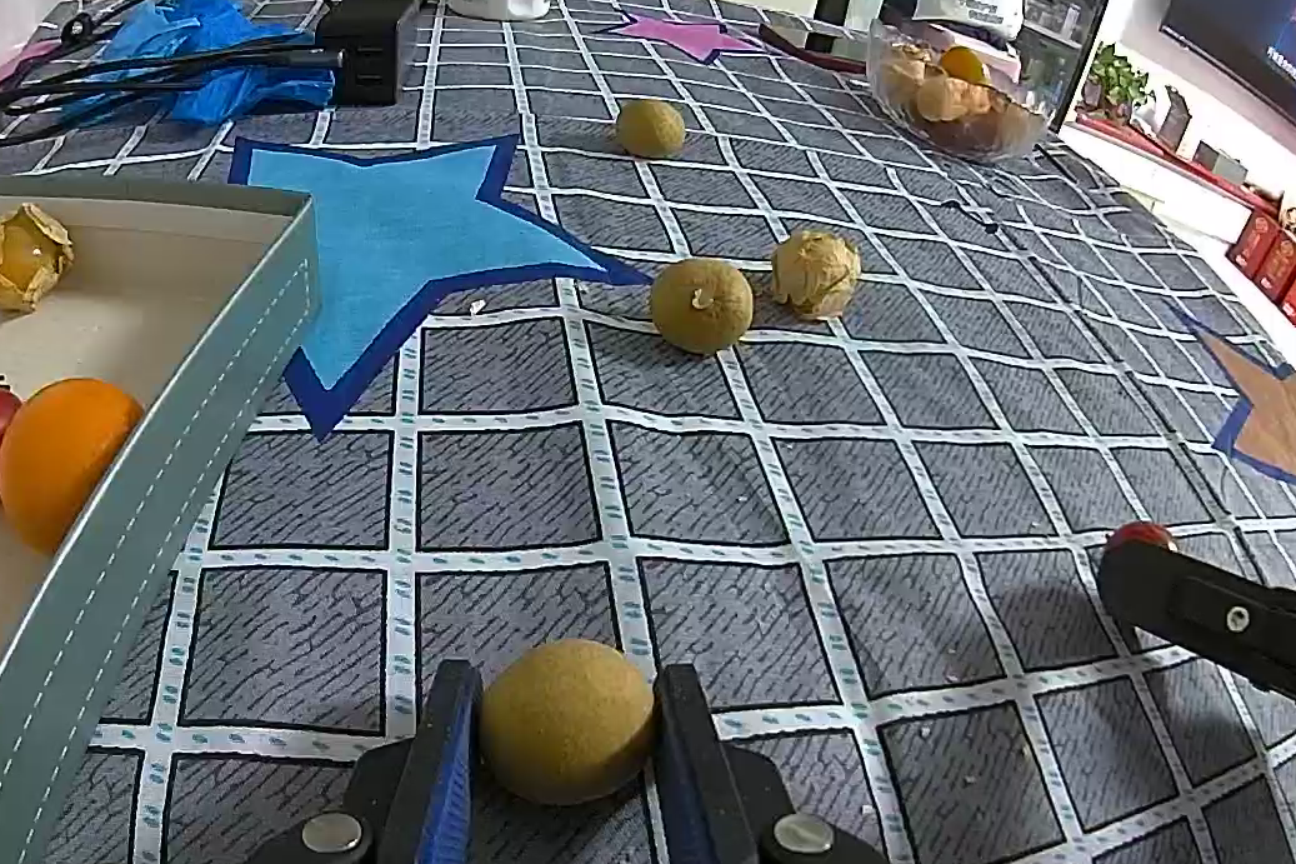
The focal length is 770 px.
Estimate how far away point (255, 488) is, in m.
0.154
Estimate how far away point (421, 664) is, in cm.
13.3
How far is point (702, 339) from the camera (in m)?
0.194
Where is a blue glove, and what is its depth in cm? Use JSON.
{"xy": [208, 35], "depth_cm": 28.5}
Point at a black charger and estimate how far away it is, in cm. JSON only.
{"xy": [371, 51], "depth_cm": 27.9}
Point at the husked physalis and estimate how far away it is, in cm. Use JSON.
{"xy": [24, 258], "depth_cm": 16.7}
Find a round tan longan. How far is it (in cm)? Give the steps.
Position in the image: (568, 739)
Edge pixels: (480, 722), (652, 722)
Apparent size = 652 - 480 = 172 px
Real size ≈ 2.5 cm
Depth = focal length · real size / apparent size = 770 · 2.5 / 172 = 11.2 cm
